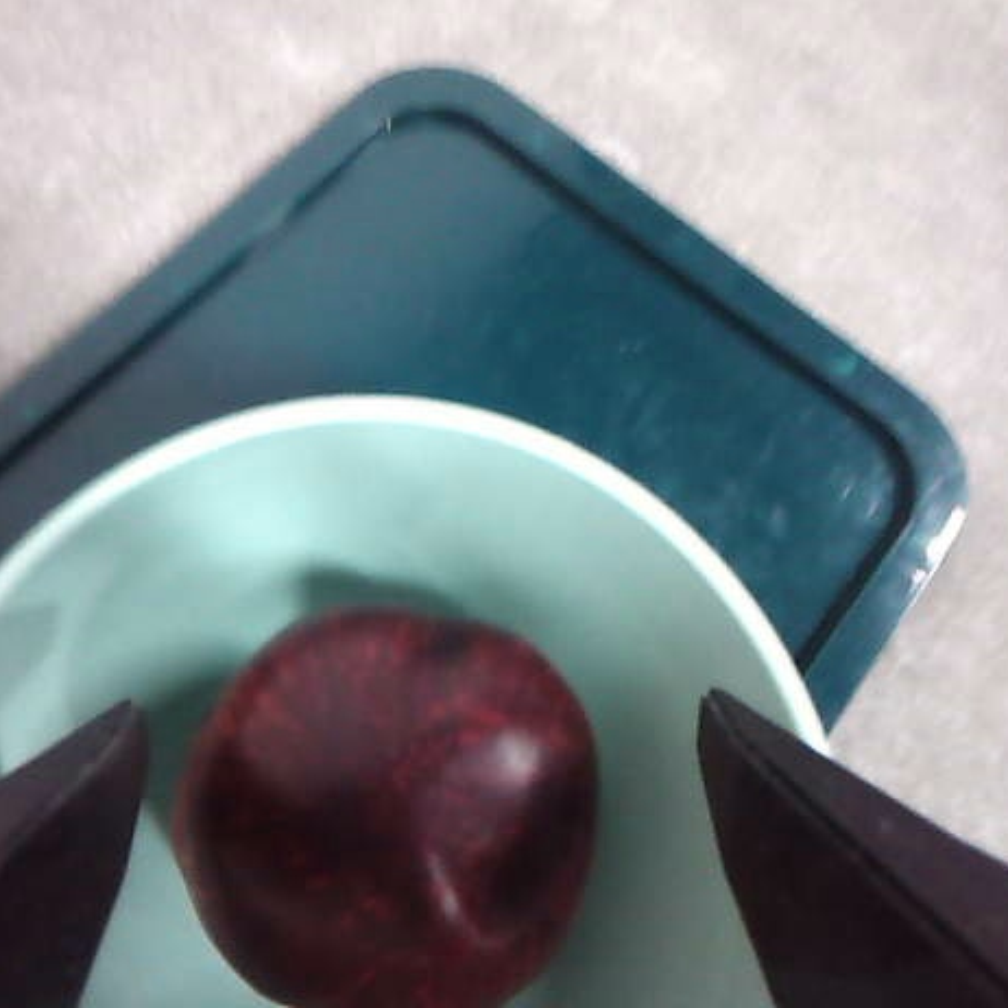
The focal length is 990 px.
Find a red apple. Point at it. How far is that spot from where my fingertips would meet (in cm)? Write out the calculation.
Where the fingertips would meet: at (434, 723), depth ~ 12.3 cm
Red apple: at (382, 823), depth ~ 12.6 cm
Forward = object depth - fingertip depth = 12.6 - 12.3 = 0.3 cm
Right of the fingertips ~ -0.7 cm
Down from the fingertips ~ 1.3 cm
Total distance = sqrt(forward**2 + right**2 + down**2) = sqrt(0.3**2 + (-0.7)**2 + 1.3**2) = 1.5 cm
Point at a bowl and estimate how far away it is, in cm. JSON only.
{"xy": [286, 511], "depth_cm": 16.3}
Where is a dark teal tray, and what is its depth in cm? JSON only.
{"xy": [441, 245], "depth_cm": 22.3}
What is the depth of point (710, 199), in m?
0.240
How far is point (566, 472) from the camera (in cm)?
14.7
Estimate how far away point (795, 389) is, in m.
0.219
